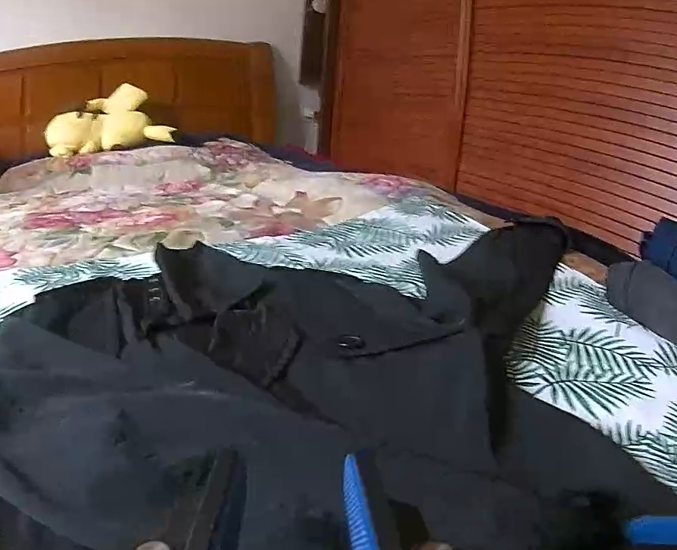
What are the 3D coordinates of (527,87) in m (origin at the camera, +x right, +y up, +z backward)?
(0.447, 0.454, -0.974)

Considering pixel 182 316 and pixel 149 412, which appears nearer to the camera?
pixel 149 412

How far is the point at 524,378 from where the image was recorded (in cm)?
40.3

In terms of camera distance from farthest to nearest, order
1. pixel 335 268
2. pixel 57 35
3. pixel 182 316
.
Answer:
pixel 57 35, pixel 335 268, pixel 182 316

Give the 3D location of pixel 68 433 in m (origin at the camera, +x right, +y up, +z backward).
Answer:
(-0.164, -0.092, -0.236)

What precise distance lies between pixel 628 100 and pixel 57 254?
3.505ft

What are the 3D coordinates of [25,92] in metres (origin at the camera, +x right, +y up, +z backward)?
(-1.179, 0.770, -1.414)

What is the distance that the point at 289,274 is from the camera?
1.682ft

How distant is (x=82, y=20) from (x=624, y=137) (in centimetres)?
192.2

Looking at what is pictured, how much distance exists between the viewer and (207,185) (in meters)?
1.183

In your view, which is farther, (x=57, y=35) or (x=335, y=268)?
(x=57, y=35)

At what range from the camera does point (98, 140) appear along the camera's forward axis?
145.0 cm

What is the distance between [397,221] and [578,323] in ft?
1.244

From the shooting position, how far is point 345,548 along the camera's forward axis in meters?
0.193

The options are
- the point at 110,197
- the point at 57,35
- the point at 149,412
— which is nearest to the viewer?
the point at 149,412

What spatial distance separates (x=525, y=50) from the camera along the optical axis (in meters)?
0.954

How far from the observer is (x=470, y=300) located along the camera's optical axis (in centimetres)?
42.4

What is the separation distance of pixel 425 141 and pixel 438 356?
106.2cm

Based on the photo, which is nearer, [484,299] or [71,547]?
[71,547]

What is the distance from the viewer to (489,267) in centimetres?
59.4

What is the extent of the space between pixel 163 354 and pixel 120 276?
0.256 metres

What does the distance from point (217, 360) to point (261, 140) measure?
1745 mm

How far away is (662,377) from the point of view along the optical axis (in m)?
0.385
